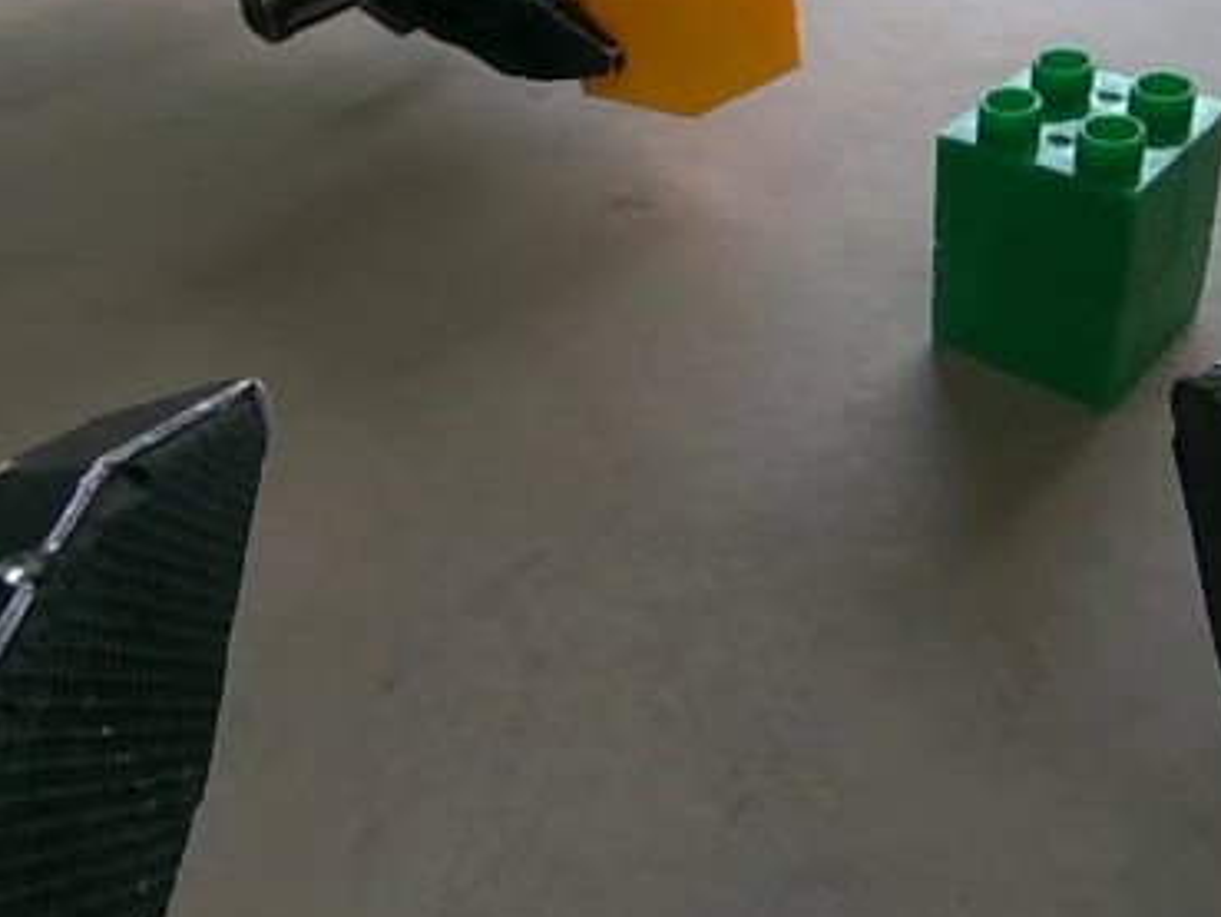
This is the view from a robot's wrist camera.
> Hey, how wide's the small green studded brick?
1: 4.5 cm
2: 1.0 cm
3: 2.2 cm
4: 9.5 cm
1: 4.5 cm
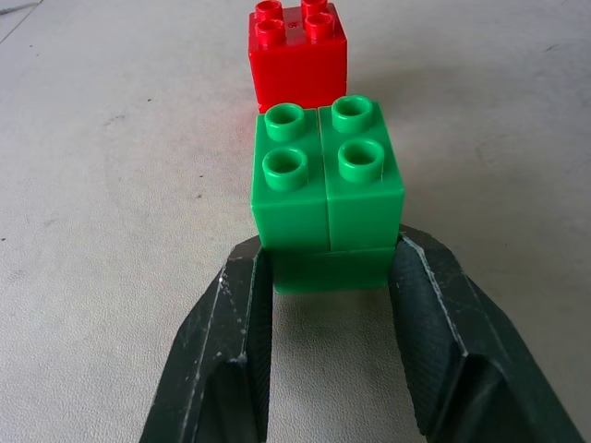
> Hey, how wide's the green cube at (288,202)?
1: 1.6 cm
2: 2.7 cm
1: 1.6 cm
